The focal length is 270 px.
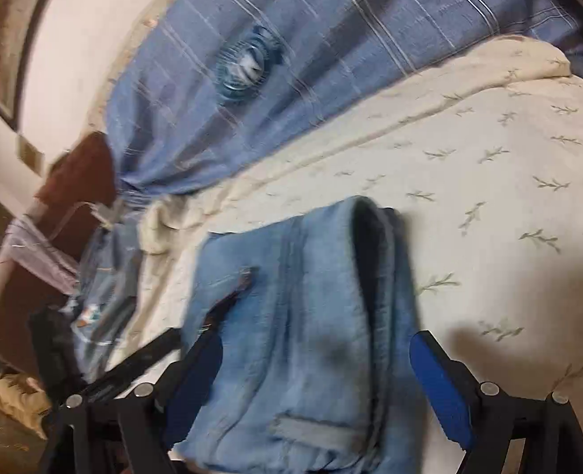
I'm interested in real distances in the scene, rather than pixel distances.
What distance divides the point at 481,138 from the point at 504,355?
0.550 ft

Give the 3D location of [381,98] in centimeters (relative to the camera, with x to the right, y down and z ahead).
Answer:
(11.6, -18.8, 31.8)

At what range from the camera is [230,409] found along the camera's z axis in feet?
0.50

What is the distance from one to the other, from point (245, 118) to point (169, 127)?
0.23 metres

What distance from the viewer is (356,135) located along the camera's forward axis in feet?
1.01

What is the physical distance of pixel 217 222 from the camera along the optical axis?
1.545 ft

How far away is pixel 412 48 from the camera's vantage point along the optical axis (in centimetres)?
28.5

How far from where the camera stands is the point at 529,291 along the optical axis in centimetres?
10.2

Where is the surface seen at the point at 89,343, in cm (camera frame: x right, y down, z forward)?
(-43.6, 21.3, 43.0)

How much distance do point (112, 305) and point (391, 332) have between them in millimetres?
550

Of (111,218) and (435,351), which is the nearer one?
(435,351)

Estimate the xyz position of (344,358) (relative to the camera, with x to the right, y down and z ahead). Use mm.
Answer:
(28, 65, 134)

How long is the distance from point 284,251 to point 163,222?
0.46 metres

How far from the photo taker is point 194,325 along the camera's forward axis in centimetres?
22.3

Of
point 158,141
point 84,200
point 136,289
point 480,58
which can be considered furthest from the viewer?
point 84,200

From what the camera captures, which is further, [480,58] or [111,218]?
[111,218]

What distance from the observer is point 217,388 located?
16.9cm

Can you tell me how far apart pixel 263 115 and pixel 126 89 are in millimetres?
427

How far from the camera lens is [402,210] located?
200 millimetres

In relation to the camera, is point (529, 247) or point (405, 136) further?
point (405, 136)

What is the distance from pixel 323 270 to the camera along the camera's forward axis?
158mm

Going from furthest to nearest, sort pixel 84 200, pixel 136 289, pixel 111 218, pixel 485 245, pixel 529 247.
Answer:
pixel 84 200, pixel 111 218, pixel 136 289, pixel 485 245, pixel 529 247

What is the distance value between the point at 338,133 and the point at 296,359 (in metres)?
0.29
